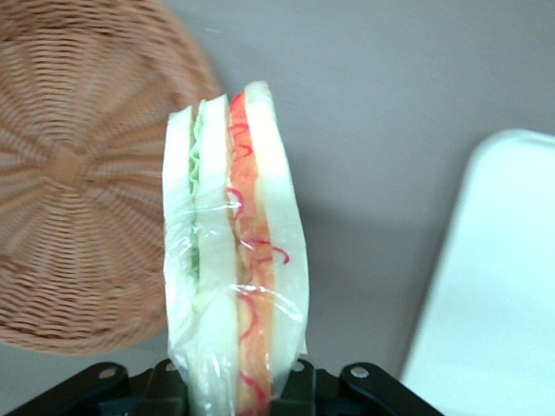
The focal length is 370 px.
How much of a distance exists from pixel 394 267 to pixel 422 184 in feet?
0.24

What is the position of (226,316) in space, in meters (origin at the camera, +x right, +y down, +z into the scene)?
(-0.015, 0.032, 0.107)

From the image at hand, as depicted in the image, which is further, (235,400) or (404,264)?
(404,264)

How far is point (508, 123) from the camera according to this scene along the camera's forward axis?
0.956ft

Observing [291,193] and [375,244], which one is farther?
[375,244]

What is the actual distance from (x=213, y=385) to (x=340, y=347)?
25.4 cm

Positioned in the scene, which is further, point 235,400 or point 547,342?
point 547,342

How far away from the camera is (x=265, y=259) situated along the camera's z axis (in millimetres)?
117

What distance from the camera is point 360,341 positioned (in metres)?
0.33

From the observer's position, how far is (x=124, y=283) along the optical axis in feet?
1.04

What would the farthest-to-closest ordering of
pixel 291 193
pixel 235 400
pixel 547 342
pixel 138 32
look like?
pixel 547 342 → pixel 138 32 → pixel 291 193 → pixel 235 400

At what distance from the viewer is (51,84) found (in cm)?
29.6

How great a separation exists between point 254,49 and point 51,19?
0.16 meters

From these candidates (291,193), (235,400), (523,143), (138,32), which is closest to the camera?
(235,400)

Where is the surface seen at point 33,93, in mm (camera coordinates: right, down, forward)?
(-199, -93, 299)

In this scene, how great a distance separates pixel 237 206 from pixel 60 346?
258 mm

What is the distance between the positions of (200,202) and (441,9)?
26.2 centimetres

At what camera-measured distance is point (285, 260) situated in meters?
0.12

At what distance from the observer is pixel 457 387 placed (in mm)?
326

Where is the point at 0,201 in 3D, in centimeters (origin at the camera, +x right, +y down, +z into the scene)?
(-24.2, -0.6, 31.7)

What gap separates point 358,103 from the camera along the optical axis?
297 mm

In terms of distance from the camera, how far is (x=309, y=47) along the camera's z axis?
0.29m

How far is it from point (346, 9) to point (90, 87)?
0.21 metres
